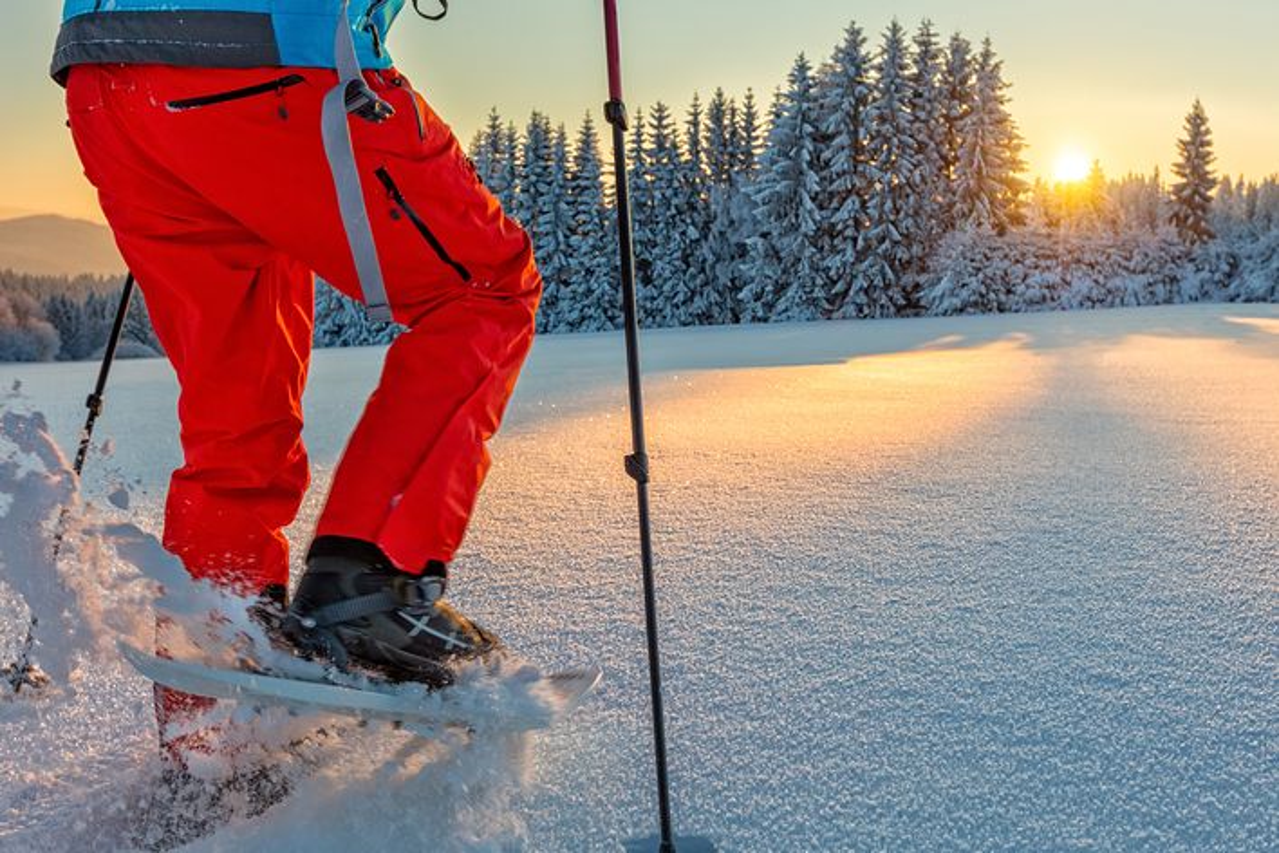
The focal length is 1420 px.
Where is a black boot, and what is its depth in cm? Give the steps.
Position in the image: (380, 615)
Edges: (298, 584), (488, 653)
Size in the image = √((488 - 298)² + (653 - 584)²) = 202 px
True size ≈ 29.0 cm
Distance from the camera = focal length × true size / size in the image = 1420 × 29.0 / 202 = 203.9 cm
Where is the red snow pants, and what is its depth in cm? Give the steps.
Position in the image: (252, 300)
Edges: (194, 69), (425, 564)
Size in the image = √((425 - 194)² + (564 - 69)²) = 546 px
True size ≈ 81.1 cm
Distance from the camera = focal length × true size / size in the image = 1420 × 81.1 / 546 = 210.9 cm
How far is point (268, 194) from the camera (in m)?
2.04
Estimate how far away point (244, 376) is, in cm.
225.8
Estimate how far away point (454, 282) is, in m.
2.12
